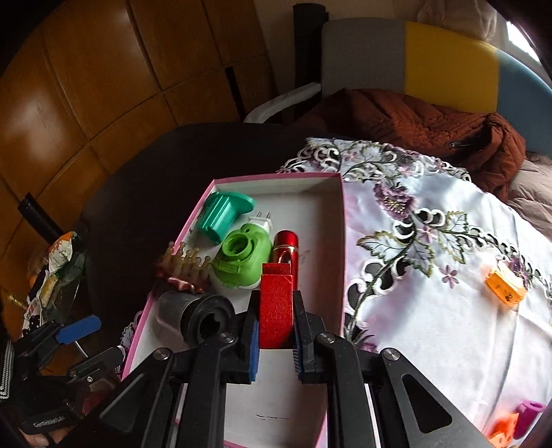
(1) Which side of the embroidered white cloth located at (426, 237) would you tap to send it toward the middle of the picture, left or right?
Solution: Right
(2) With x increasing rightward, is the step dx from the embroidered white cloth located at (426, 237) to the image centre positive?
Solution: No
